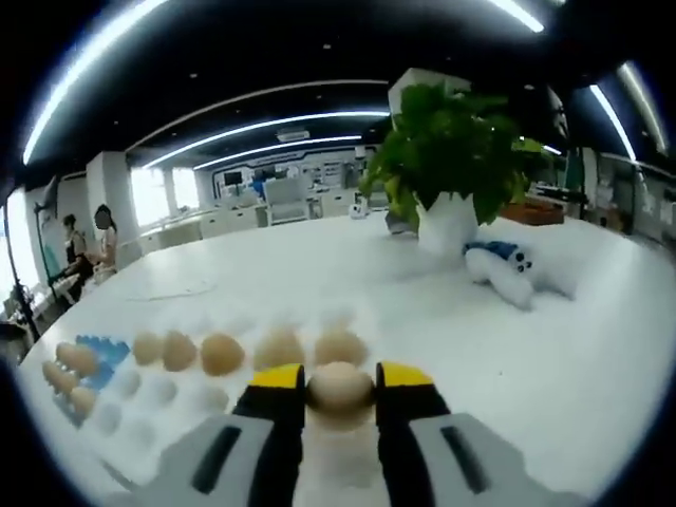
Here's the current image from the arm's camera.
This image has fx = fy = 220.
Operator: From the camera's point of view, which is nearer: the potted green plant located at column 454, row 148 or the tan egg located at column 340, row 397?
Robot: the tan egg
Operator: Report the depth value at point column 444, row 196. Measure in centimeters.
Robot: 33.2 cm
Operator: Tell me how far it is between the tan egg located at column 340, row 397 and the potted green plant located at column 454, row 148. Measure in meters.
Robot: 0.343 m
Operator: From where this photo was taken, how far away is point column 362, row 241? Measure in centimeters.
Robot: 55.5 cm
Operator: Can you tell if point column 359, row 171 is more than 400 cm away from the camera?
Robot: no
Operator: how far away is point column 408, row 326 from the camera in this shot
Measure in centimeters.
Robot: 23.2 cm
